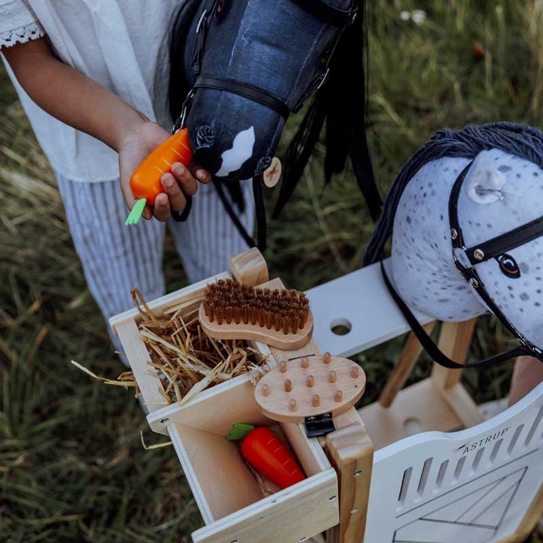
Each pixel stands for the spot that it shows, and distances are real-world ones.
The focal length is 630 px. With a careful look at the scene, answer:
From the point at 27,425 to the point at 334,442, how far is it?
87cm

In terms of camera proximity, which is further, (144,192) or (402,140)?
(402,140)

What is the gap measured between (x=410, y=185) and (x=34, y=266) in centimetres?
104

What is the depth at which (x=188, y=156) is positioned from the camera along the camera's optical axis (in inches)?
25.2

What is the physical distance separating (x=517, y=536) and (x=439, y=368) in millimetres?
294

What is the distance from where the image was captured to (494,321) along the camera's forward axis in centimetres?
127

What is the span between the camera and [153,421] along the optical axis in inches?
24.2

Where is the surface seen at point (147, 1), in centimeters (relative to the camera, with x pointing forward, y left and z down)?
(73, 14, -31)

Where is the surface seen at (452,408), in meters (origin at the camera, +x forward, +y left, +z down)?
(1.13, -0.33, 0.25)

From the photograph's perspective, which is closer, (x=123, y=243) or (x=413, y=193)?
(x=413, y=193)

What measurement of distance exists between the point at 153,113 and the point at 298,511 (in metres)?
0.52

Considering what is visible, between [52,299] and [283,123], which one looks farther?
[52,299]

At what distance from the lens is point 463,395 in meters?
1.12

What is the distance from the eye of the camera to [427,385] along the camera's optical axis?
1167 mm

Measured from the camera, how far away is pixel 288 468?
678 millimetres

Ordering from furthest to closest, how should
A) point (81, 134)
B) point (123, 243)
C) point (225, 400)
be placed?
1. point (123, 243)
2. point (81, 134)
3. point (225, 400)

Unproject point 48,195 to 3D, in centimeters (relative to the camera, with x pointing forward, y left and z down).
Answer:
(153, 55, -19)

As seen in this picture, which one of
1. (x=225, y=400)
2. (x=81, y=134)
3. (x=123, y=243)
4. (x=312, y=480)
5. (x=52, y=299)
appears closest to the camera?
(x=312, y=480)

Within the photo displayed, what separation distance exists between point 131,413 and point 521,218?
0.91 m

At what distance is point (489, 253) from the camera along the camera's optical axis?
598mm

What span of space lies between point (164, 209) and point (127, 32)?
0.23 m

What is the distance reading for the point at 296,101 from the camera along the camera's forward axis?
0.64 m

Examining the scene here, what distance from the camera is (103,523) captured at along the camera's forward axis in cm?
112
